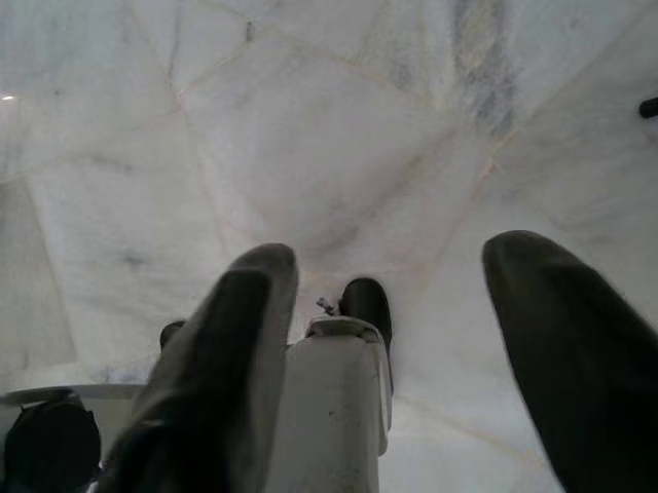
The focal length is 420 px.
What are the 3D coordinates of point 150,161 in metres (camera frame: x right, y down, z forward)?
(-0.286, -0.127, 0.679)

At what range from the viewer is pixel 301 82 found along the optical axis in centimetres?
63.3

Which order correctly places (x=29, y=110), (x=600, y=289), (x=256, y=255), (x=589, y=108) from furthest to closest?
(x=29, y=110) → (x=589, y=108) → (x=256, y=255) → (x=600, y=289)

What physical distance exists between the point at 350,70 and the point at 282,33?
12.1 cm

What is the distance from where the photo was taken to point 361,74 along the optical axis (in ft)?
2.03

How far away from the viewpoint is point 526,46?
584 millimetres

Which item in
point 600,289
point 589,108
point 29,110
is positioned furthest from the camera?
point 29,110

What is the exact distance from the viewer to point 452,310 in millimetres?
612

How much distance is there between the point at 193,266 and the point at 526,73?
0.58m

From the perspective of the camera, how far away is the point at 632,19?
1.848 feet

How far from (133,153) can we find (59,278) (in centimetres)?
25.8

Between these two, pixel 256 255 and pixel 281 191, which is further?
pixel 281 191

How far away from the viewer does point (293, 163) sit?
642 mm

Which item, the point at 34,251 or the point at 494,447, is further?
the point at 34,251

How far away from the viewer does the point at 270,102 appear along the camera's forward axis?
0.64 metres

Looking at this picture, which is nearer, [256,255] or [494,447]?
[256,255]

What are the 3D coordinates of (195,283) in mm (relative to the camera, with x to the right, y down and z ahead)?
(-211, 73, 677)

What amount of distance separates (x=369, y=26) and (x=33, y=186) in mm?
622

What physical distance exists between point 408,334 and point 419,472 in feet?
0.71

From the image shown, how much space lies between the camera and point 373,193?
0.62 meters

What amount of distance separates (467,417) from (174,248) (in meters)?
0.53

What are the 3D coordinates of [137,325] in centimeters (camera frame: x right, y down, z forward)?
(-31.7, 14.5, 69.7)

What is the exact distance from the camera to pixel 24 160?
716mm
